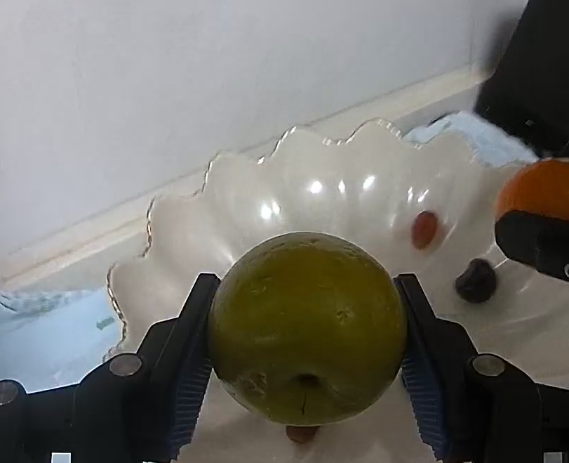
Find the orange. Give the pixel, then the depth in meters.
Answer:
(549, 192), 0.131 meters

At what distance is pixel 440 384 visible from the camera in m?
0.08

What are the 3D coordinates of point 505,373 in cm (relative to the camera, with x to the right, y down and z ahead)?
(4.3, 2.9, 7.4)

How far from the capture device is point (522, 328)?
0.747 feet

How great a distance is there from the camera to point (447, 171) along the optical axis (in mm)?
297

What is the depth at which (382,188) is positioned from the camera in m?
0.32

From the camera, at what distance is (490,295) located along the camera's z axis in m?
0.25

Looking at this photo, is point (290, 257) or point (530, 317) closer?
point (290, 257)

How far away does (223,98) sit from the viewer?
0.971 feet

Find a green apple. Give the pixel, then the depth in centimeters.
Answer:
(307, 329), 8.5 centimeters

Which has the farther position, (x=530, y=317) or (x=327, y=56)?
(x=327, y=56)

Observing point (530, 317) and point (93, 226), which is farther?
point (93, 226)

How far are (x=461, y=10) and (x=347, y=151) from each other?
0.677 feet

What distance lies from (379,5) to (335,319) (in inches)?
12.27

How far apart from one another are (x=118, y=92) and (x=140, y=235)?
0.11 m

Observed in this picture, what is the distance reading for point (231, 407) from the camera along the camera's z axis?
0.727 feet

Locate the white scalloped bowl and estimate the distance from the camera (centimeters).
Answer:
[325,188], 31.9 centimeters

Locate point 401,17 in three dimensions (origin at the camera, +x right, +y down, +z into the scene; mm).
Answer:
(102, -184, 332)

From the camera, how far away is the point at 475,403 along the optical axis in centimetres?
7.2

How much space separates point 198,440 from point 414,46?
0.36 metres
